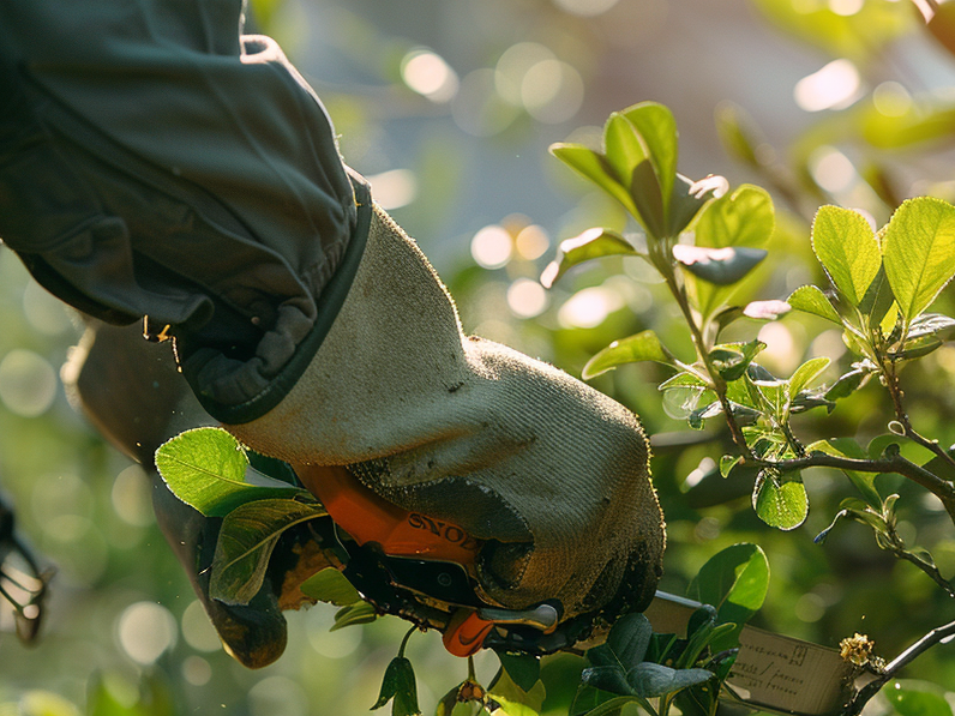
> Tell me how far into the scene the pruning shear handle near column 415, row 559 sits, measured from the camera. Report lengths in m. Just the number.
0.519
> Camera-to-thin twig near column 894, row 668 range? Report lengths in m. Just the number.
0.492
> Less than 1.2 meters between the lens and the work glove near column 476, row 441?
yes
